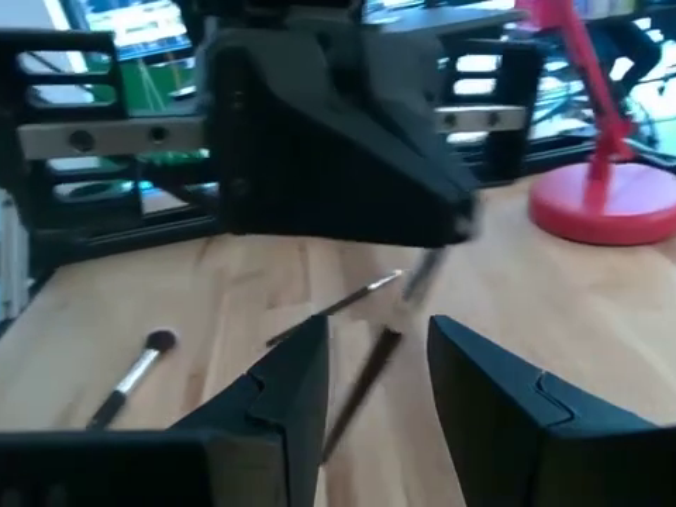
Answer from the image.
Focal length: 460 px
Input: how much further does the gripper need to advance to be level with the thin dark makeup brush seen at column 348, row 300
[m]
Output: 0.277 meters
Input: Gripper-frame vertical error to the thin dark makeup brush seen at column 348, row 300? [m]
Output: 0.130 meters down
